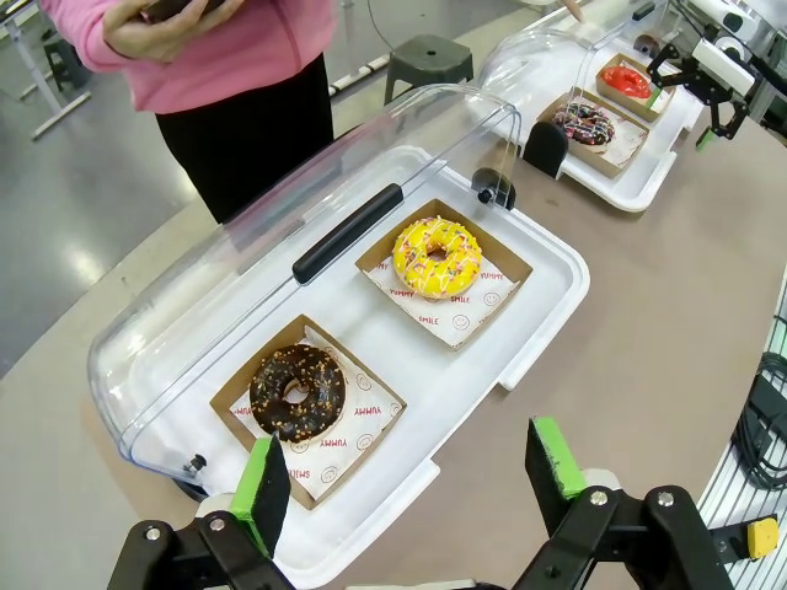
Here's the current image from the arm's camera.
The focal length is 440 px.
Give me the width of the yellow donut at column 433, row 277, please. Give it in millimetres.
91
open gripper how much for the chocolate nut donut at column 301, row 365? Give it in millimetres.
93
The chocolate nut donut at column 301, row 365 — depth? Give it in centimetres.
40.7
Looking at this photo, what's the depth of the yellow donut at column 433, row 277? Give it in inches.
17.7
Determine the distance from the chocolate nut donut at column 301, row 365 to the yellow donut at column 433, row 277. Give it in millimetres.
158
